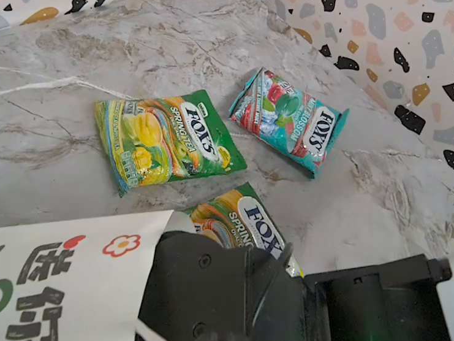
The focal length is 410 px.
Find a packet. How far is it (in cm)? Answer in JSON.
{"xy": [164, 138], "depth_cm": 49.3}
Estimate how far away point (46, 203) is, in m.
0.440
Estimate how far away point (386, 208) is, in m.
0.561
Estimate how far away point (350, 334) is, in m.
0.205
